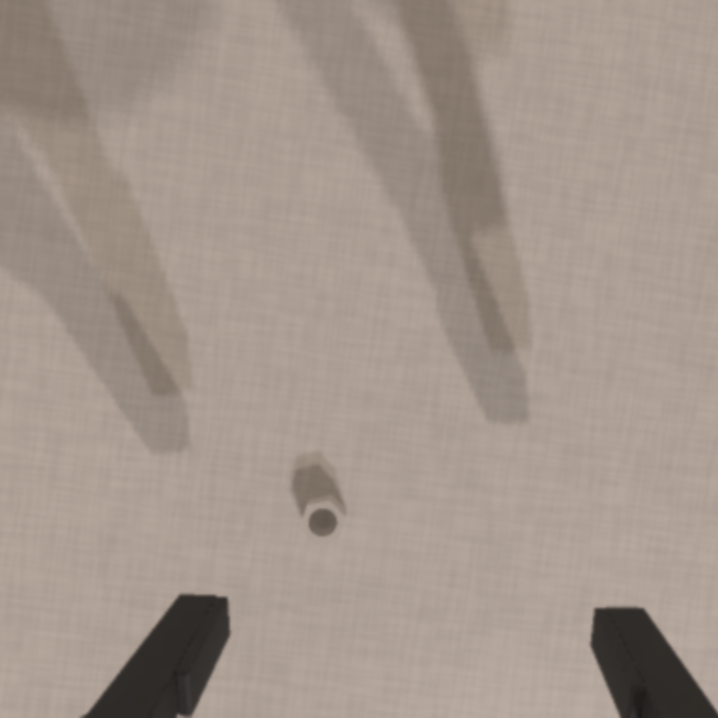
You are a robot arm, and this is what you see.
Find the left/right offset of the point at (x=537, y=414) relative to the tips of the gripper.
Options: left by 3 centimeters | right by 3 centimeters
right by 3 centimeters
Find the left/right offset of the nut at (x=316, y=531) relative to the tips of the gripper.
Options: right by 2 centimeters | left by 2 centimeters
left by 2 centimeters
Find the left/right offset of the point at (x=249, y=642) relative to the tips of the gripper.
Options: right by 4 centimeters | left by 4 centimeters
left by 4 centimeters
